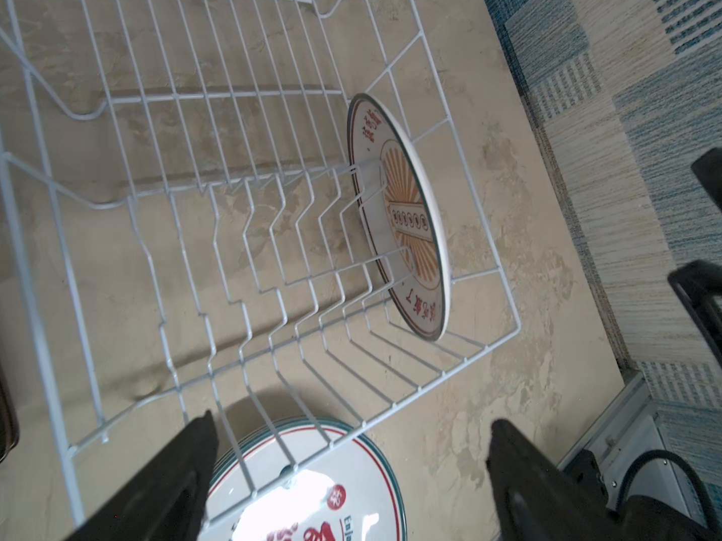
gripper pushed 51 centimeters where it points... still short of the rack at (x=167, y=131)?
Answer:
No
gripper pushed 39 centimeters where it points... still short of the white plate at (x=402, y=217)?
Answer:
No
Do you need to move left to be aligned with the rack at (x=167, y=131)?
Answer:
Yes
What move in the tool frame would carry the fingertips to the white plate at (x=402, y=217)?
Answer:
0.049 meters right, 0.026 meters down, 0.219 meters forward
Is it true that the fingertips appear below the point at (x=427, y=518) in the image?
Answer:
No
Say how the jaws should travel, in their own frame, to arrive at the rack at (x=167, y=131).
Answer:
0.167 meters left, 0.036 meters up, 0.267 meters forward
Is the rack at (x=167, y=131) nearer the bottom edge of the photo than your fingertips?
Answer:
No
